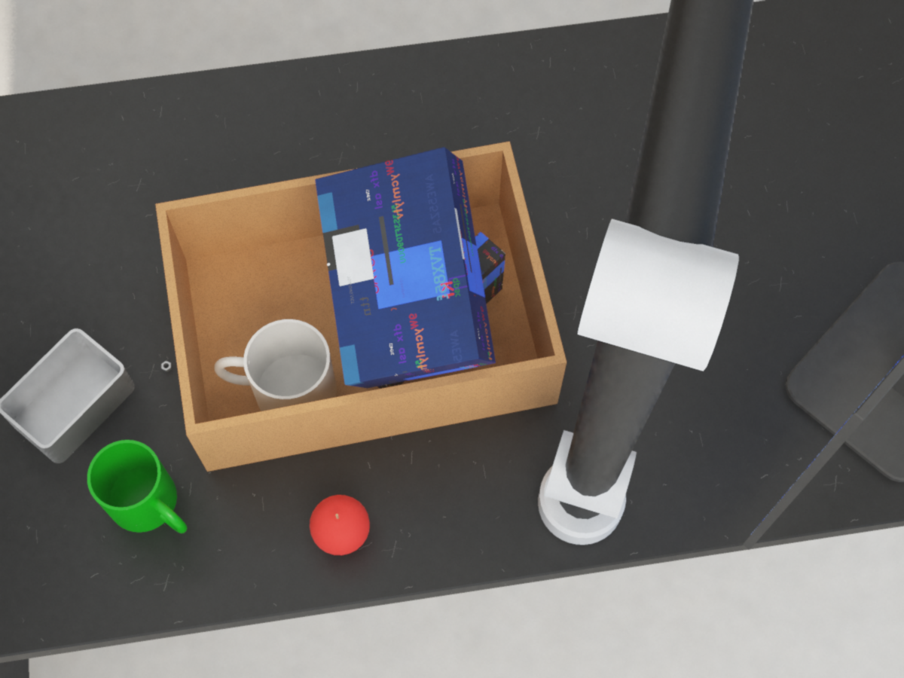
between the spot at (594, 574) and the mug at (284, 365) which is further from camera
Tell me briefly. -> The spot at (594, 574) is the more distant one.
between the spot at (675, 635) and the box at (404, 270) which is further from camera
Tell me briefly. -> The spot at (675, 635) is the more distant one.
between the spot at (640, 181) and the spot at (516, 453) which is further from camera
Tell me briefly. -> The spot at (516, 453) is the more distant one.
